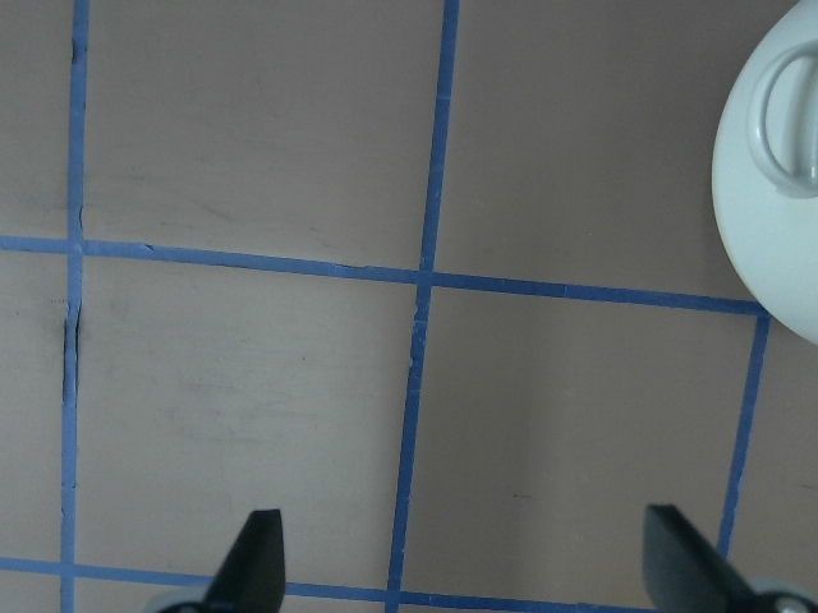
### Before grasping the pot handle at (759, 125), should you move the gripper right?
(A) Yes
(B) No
A

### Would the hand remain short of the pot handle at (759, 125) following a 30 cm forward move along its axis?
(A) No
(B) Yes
A

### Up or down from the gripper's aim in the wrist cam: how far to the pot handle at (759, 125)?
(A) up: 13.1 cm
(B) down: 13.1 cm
A

